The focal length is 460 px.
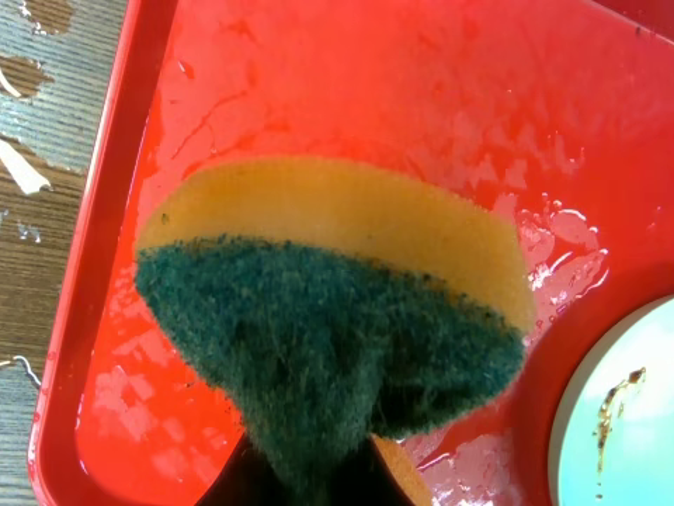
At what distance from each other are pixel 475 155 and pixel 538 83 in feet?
0.148

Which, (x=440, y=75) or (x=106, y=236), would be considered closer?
(x=106, y=236)

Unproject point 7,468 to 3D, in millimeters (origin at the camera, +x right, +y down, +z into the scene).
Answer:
(-136, 89, 178)

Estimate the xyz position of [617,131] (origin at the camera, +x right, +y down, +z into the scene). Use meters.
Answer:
(0.138, -0.060, 0.231)

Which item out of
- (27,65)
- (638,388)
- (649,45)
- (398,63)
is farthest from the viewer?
(638,388)

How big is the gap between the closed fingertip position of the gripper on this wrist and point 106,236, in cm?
11.6

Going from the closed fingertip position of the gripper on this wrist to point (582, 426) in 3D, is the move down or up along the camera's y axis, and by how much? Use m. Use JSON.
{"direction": "down", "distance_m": 0.057}

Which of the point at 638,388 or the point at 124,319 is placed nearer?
the point at 124,319

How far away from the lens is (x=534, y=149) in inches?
8.67

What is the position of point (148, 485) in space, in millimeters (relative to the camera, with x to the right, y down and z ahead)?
(-82, 101, 192)

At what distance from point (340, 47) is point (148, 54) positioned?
76 millimetres

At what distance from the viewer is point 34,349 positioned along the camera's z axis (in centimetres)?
17.4

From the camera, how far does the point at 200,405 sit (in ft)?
0.634

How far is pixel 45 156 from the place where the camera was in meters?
0.166

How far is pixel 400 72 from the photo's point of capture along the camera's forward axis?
19.7 cm

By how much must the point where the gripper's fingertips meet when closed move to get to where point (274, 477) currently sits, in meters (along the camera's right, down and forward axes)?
(-0.002, -0.004, -0.034)

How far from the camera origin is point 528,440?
0.246 metres

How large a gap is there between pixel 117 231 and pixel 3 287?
4.9 centimetres

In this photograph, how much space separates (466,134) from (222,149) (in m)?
0.109

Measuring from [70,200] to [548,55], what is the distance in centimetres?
21.7

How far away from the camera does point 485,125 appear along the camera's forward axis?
211 millimetres

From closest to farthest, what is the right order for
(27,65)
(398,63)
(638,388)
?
1. (27,65)
2. (398,63)
3. (638,388)

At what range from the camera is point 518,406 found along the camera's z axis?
241 millimetres

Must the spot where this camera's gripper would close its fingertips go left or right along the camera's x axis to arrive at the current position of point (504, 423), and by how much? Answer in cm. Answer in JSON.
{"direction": "right", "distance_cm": 9.3}

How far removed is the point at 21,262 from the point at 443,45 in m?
0.195

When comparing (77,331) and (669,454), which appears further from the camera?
(669,454)

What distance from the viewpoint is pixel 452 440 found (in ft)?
0.764
